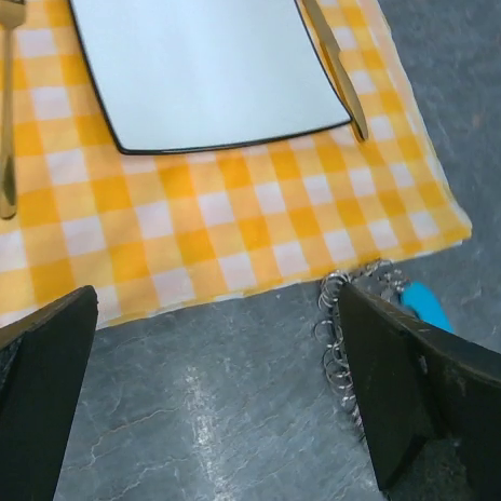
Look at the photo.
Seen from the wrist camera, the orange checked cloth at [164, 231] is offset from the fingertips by 1.6 inches to the left.
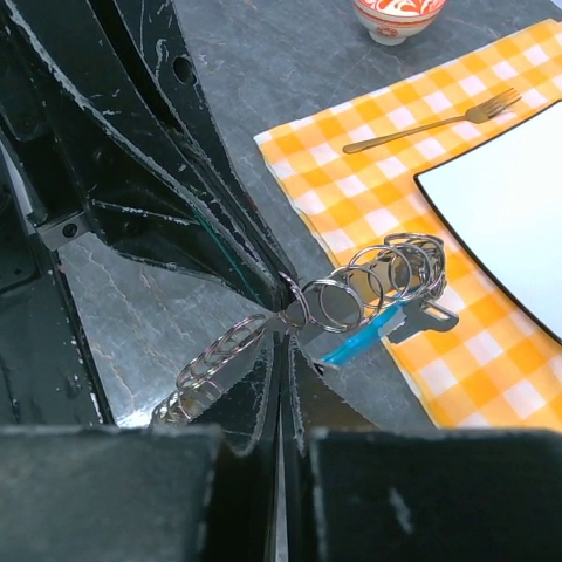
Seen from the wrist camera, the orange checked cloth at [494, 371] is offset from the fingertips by 6.9 inches to the right.
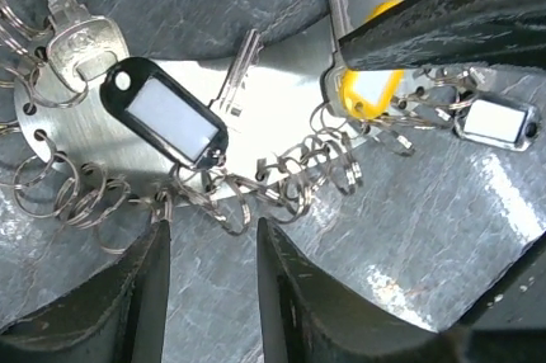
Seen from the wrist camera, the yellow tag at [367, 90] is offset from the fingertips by 2.3 inches to the right.
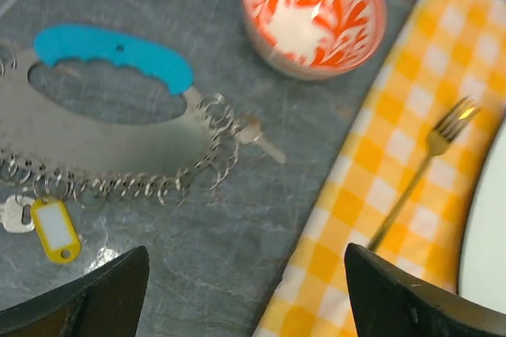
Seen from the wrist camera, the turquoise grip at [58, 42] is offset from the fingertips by 5.6 inches to the left.
